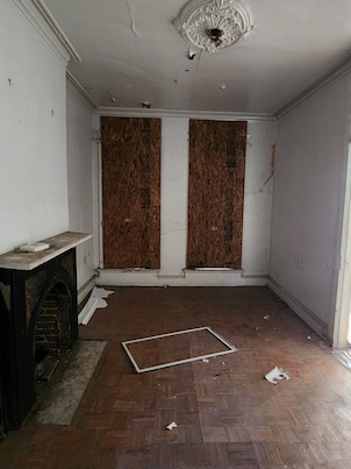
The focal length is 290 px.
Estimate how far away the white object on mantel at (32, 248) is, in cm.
169.0
